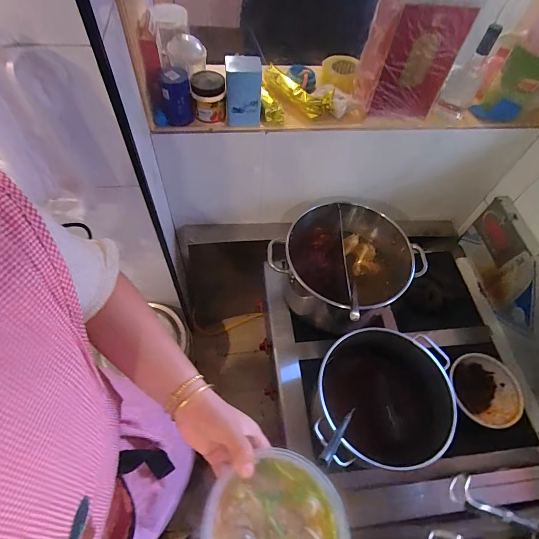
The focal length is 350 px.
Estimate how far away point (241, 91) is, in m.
0.771
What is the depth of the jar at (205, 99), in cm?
81.6
